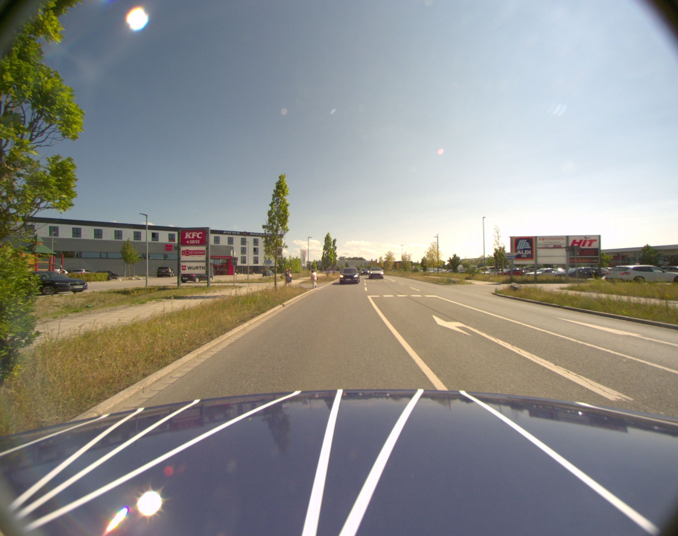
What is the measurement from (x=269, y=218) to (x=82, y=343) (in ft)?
32.2

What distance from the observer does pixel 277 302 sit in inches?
400

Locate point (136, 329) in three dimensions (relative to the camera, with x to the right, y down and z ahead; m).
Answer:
(-5.13, 1.48, 6.00)

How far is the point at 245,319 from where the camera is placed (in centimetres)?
739

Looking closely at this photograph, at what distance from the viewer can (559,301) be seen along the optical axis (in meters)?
10.0

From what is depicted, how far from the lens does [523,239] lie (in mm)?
23559

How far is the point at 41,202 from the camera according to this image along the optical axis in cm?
295

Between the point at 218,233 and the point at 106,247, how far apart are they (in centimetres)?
3586

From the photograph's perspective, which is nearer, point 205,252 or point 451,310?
point 451,310

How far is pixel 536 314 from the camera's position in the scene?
28.6 feet

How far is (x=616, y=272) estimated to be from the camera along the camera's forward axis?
1851 cm

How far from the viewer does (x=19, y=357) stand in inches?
114

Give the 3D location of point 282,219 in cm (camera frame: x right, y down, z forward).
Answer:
(-327, -291, 1350)

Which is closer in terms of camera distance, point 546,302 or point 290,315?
point 290,315

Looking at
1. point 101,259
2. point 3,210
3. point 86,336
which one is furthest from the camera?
point 101,259

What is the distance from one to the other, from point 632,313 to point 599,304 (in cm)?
217

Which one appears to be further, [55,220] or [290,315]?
[290,315]

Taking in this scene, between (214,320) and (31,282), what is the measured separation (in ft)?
53.3

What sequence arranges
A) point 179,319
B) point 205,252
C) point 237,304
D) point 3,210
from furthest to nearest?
point 205,252, point 237,304, point 179,319, point 3,210

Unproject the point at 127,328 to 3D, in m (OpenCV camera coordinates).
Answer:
(-5.42, 1.46, 6.05)

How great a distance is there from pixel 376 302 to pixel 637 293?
13.5 m

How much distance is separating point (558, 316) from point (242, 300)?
11.8 metres

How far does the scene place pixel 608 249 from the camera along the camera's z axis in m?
59.5
